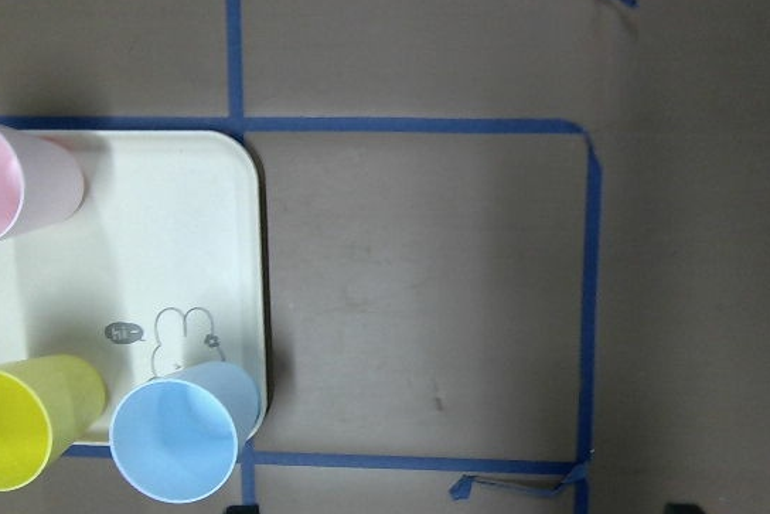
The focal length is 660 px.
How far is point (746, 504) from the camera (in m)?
0.460
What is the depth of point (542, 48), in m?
0.424
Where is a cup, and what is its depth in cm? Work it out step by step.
Pixel: (19, 441)
Opposite edges: (33, 358), (33, 479)
Size in the image = 479 - 358 = 121 px
Actual size ≈ 7.5 cm
Distance = focal length · actual size / size in the image = 660 · 7.5 / 121 = 40.9 cm
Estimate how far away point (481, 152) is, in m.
0.435
